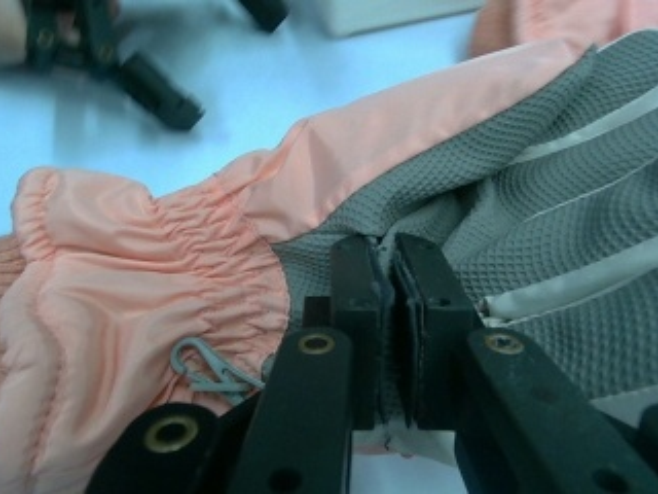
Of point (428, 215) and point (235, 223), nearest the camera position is point (428, 215).
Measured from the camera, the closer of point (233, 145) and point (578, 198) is point (578, 198).
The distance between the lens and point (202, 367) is 15.5 cm.
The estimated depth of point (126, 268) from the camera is 16.9 cm.
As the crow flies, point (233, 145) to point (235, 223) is 7.9 cm.
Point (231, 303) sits 16.0 cm from the camera.
